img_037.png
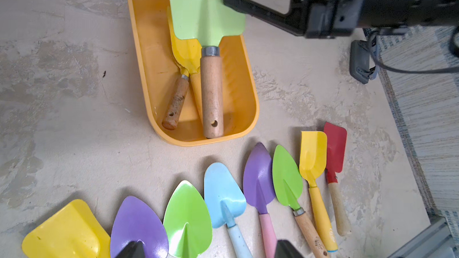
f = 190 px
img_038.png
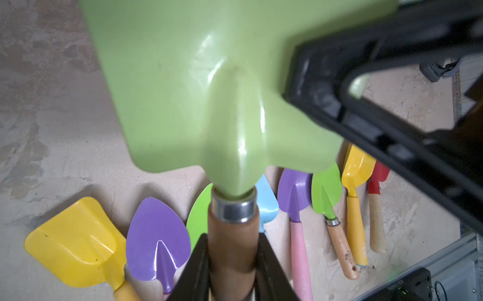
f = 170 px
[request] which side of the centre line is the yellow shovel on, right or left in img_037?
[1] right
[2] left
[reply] 1
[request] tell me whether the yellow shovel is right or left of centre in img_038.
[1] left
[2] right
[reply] 1
